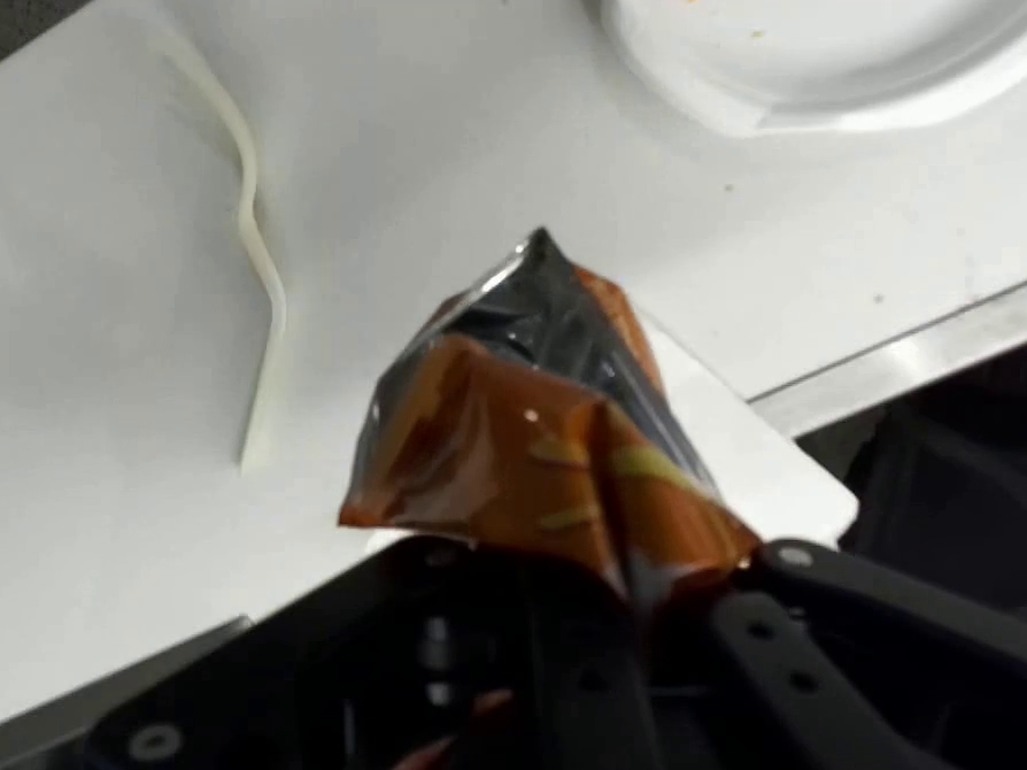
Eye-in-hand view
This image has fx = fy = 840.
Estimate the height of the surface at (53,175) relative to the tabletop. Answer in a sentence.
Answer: Its height is 0 mm.
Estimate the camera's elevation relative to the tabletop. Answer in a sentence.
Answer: It's 266 mm up.
